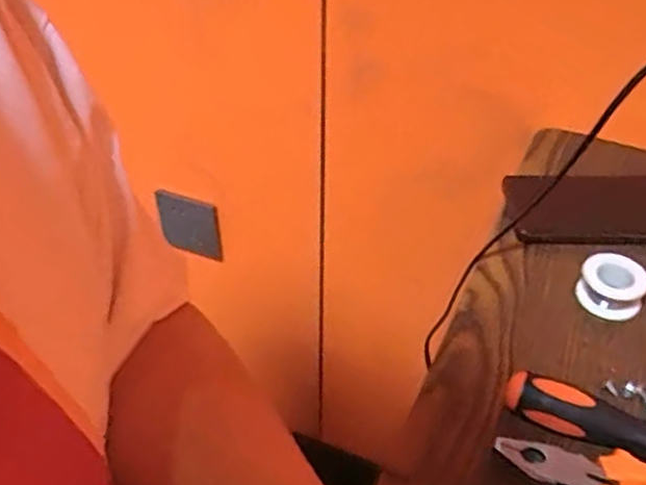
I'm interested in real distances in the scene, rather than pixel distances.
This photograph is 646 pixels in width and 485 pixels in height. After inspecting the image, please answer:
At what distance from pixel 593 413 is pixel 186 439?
21.1cm

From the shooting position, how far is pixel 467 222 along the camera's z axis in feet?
2.69

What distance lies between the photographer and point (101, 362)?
322 mm

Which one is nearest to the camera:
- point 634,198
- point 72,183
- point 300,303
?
point 72,183

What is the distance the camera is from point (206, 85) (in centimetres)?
85.2

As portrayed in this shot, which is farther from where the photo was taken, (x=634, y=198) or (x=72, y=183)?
(x=634, y=198)

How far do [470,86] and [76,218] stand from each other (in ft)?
1.62

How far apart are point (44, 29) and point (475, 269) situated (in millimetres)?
312

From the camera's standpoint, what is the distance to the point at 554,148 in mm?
649

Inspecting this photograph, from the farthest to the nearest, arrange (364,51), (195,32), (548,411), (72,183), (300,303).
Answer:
(300,303) → (195,32) → (364,51) → (548,411) → (72,183)

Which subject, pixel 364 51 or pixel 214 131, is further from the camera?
pixel 214 131

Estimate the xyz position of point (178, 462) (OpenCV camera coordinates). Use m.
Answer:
(-0.062, 0.096, 0.317)

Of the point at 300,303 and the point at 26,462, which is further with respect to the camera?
the point at 300,303

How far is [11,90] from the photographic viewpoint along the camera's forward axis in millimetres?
252

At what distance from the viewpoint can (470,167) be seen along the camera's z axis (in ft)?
2.53

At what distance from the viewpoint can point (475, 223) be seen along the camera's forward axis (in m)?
0.82

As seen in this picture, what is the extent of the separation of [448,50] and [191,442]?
1.593 feet

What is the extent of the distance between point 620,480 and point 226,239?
648 millimetres

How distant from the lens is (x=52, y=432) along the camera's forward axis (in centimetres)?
24.4

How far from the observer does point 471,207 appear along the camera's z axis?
80.7cm

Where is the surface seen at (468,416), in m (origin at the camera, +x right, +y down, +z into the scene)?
(0.086, 0.102, 0.411)

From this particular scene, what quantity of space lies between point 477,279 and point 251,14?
0.45 metres

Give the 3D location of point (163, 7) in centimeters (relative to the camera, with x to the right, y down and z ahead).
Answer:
(-17.9, -26.9, 83.8)
